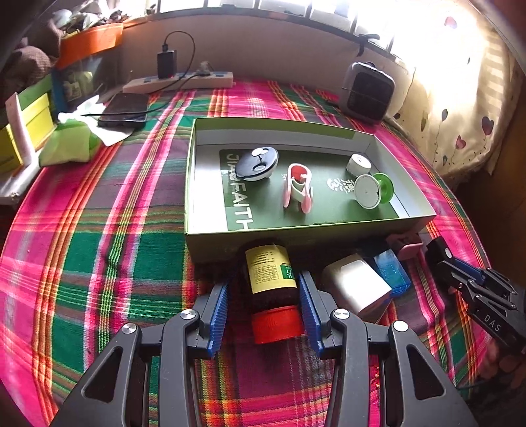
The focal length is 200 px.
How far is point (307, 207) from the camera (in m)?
0.160
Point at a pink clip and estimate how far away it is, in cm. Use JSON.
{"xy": [298, 188], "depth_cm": 17.0}
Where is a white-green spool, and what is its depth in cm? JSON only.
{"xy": [373, 191], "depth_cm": 17.0}
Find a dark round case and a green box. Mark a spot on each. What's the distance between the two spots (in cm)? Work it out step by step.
Dark round case: pixel (257, 163), depth ~ 17.1 cm
Green box: pixel (328, 230), depth ~ 12.2 cm
Gap in the image plane ~ 7.2 cm
Depth gap = 17.1 - 12.2 = 4.9 cm
Distance = sqrt(gap in the image plane**2 + depth gap**2) = sqrt(7.2**2 + 4.9**2) = 8.7 cm
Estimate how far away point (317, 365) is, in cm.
9.9
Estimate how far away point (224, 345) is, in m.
0.101
